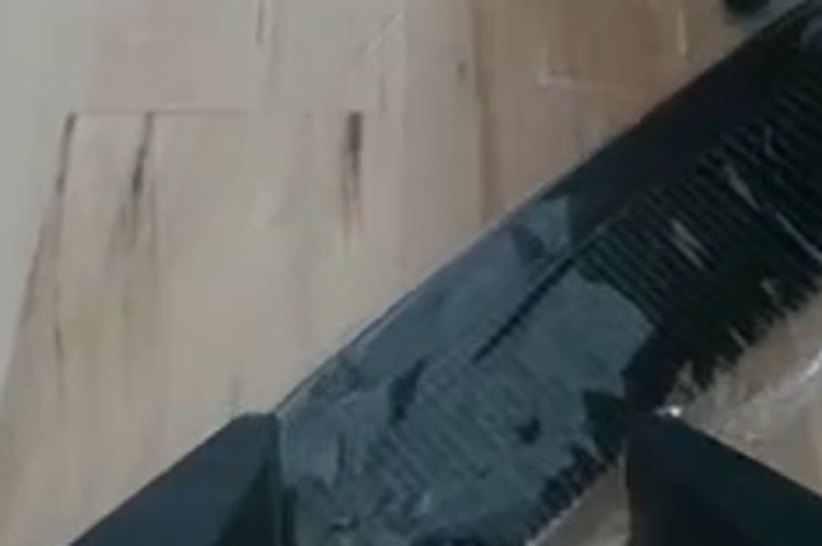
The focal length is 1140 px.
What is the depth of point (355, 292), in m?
0.132
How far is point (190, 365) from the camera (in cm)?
12.8
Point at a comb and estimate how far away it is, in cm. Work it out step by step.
Location: (711, 232)
Edge pixels: (591, 159), (751, 345)
Apparent size = sqrt((751 - 591)^2 + (345 - 159)^2) = 245 px
Actual size ≈ 3.0 cm
Depth = focal length * actual size / apparent size = 1140 * 3.0 / 245 = 14.0 cm
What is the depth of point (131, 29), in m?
0.157
